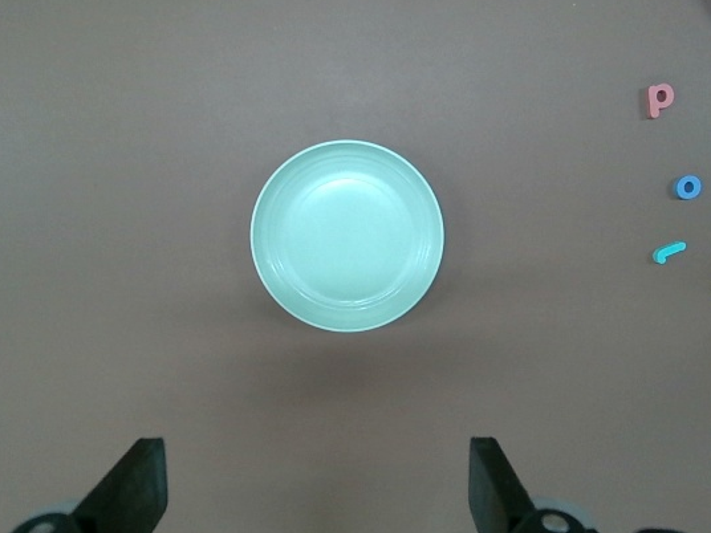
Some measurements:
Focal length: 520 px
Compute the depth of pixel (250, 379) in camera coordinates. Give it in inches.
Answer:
About 22.7 in from the camera.
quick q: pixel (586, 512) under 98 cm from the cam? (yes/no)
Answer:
Yes
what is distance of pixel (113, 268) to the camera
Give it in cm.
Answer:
The depth is 55.5 cm.
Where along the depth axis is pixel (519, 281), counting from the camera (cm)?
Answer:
55.6 cm, roughly.
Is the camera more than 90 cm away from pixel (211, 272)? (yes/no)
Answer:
No
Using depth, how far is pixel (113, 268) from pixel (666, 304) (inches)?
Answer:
About 23.8 in apart.
